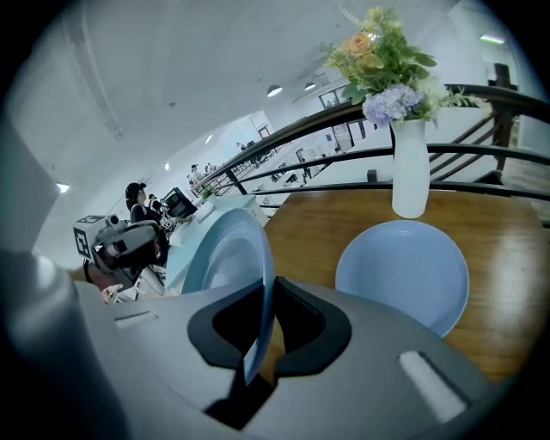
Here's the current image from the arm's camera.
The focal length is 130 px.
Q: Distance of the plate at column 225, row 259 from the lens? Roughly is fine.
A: The camera is 18 cm from the plate at column 225, row 259.
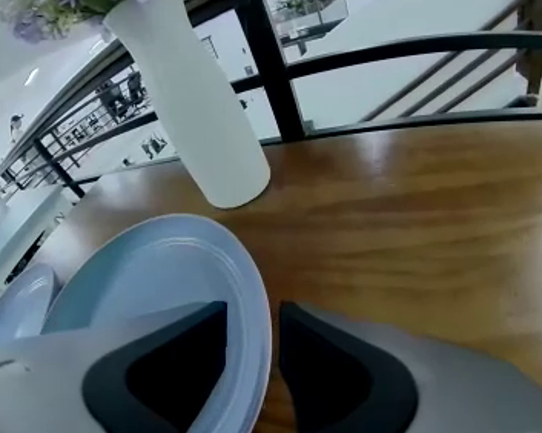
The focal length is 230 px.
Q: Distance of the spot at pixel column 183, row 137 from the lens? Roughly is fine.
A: The camera is 22 cm from the spot at pixel column 183, row 137.
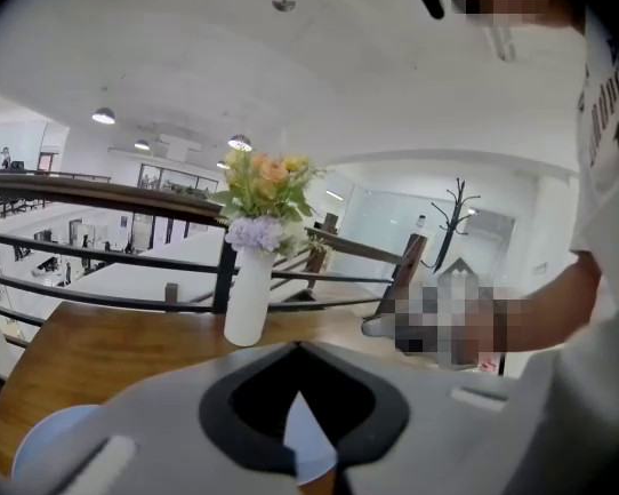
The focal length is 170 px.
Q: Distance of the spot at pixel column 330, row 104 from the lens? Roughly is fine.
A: The camera is 274 cm from the spot at pixel column 330, row 104.
